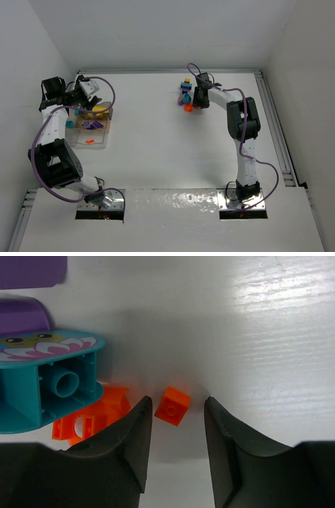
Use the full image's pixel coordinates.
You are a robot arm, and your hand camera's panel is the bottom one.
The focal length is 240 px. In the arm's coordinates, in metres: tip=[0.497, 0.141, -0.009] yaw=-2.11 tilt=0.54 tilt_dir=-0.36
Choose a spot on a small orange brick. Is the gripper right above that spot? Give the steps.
Small orange brick: pixel (172, 407)
Where the gripper would land: (178, 402)
Offset right in the image ≈ -0.003 m
Offset up in the image ≈ 0.003 m
Image right, in the arm's axes = (cos(yaw), sin(yaw)) = (cos(-2.11), sin(-2.11)) = (-0.513, -0.858)
Image up, in the arm's axes = (-sin(yaw), cos(yaw)) = (0.858, -0.513)
Move = offset right × image right + offset up × image up = -0.003 × (-0.513, -0.858) + 0.003 × (0.858, -0.513) = (0.004, 0.001) m
Goal = tip + move = (0.497, 0.141) + (0.004, 0.001) = (0.501, 0.142) m
Distance to move = √(0.004² + 0.001²) = 0.004 m
Lined up (within 0.02 m)? 0.004 < 0.02, so yes
